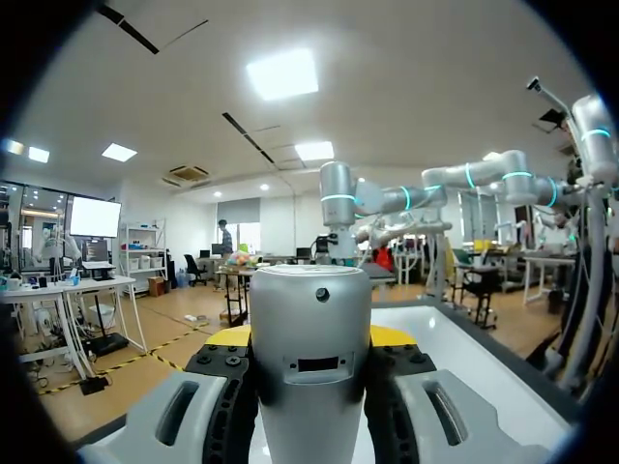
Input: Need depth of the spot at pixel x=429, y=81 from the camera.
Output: Approximately 1.41 metres.
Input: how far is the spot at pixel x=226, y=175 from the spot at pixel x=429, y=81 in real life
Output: approx 4.13 metres
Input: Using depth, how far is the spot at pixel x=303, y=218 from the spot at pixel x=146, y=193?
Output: That's roughly 3.97 metres.
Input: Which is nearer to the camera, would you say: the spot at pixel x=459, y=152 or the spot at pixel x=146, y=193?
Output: The spot at pixel x=459, y=152, I think.
